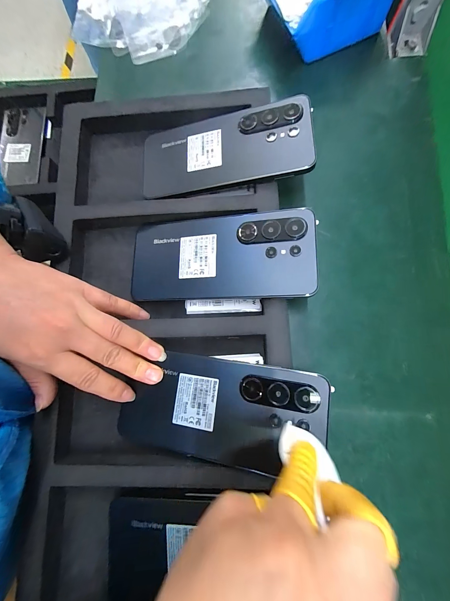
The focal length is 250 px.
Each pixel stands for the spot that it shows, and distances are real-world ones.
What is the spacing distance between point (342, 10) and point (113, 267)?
0.349 metres

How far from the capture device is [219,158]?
244 millimetres

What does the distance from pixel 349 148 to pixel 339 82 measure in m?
0.094

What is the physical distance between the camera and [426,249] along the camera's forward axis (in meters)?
0.246

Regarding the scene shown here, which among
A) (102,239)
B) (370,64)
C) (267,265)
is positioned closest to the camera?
(267,265)

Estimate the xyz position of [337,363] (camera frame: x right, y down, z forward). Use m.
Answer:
(0.105, 0.058, 0.234)

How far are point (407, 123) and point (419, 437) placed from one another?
32.2 cm

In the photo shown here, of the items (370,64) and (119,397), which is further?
(370,64)

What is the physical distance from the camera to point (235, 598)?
97 mm

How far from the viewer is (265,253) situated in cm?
21.5

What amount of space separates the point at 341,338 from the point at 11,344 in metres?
0.262

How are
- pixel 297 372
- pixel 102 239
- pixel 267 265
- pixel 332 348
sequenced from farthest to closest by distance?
1. pixel 102 239
2. pixel 332 348
3. pixel 267 265
4. pixel 297 372

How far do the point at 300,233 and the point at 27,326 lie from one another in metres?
0.215

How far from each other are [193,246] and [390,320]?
194 mm

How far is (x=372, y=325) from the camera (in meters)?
0.234

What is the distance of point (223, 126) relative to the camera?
0.248m

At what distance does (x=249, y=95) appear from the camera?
259 millimetres

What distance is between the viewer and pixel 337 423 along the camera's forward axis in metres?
0.226

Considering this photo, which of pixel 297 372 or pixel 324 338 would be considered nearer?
pixel 297 372

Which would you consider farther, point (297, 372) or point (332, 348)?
point (332, 348)

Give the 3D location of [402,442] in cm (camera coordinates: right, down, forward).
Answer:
(15.4, 12.3, 21.9)

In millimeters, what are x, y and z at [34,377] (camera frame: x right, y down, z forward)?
(-151, 61, 199)

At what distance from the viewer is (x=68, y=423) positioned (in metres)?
0.220
